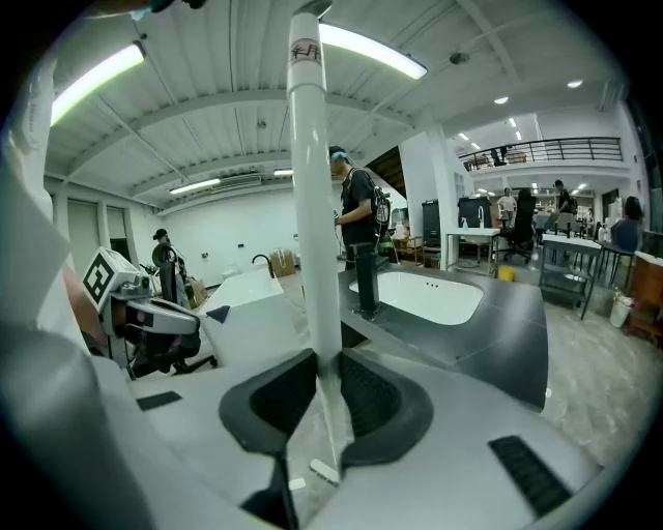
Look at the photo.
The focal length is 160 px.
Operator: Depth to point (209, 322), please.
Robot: 0.99m.
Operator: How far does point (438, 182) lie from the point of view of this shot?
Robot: 2.00m.
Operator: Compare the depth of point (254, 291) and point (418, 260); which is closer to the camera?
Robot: Point (254, 291).
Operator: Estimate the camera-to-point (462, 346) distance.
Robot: 0.22m.
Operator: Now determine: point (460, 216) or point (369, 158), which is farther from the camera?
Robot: Point (369, 158).
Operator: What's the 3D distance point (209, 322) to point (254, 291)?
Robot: 0.46m.
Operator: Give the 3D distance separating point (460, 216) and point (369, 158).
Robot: 2.41m.
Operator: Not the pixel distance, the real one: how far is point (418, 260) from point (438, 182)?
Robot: 1.40m.
